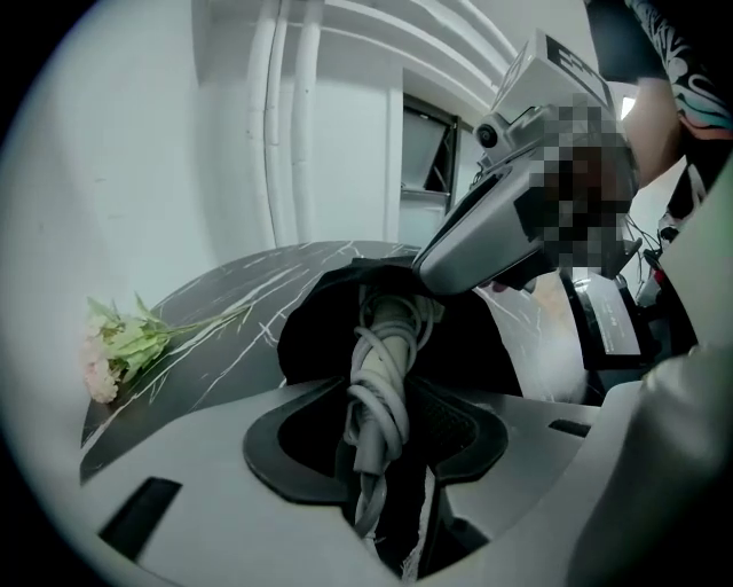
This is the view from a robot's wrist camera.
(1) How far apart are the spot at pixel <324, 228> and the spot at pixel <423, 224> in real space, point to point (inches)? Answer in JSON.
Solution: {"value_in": 45.6}
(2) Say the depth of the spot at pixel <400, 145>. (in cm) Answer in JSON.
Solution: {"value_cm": 87.4}
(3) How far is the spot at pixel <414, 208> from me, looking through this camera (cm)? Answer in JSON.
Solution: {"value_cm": 153.1}
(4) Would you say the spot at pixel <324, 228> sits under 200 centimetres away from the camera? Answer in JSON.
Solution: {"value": true}
